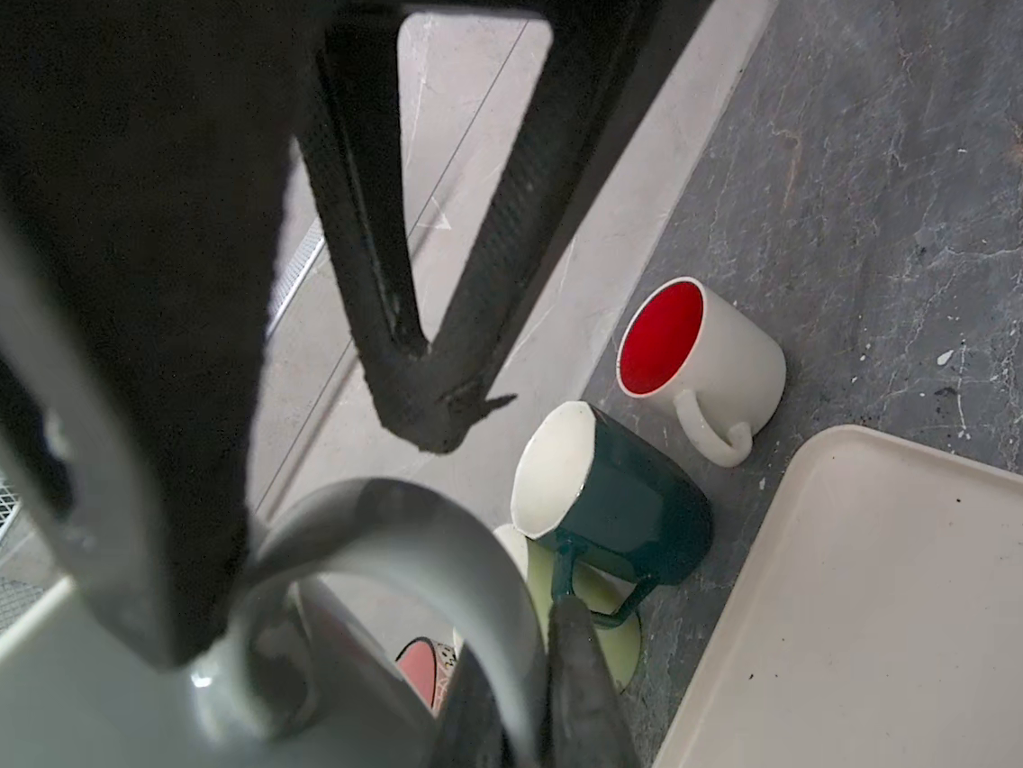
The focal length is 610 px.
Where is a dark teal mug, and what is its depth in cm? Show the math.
Location: (602, 498)
Opposite edges: (518, 463), (682, 580)
Span in pixels = √((682 - 518)² + (580 - 463)²) = 201 px
Real span ≈ 12.3 cm
Depth = focal length · real span / span in pixels = 610 · 12.3 / 201 = 37.3 cm
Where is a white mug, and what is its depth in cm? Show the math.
Location: (698, 360)
Opposite edges: (635, 315), (767, 420)
Span in pixels = √((767 - 635)² + (420 - 315)²) = 169 px
Real span ≈ 11.1 cm
Depth = focal length · real span / span in pixels = 610 · 11.1 / 169 = 40.1 cm
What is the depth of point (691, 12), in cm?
7.0
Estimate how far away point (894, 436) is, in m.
0.32
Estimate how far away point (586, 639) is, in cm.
8.2
